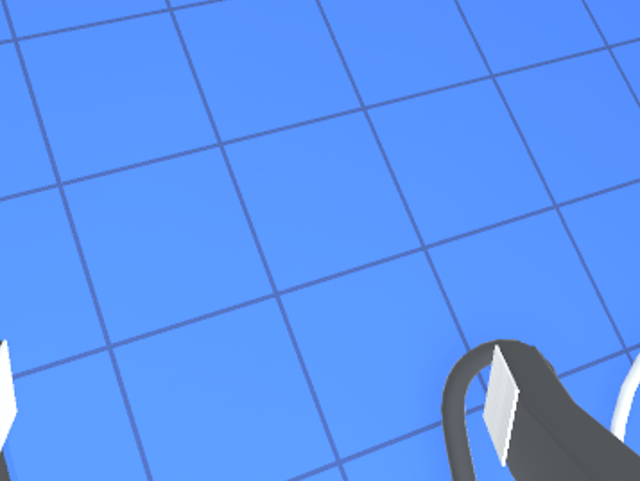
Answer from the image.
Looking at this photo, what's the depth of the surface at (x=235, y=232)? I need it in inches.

about 9.9 in

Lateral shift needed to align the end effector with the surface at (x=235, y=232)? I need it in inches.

left 0.2 in

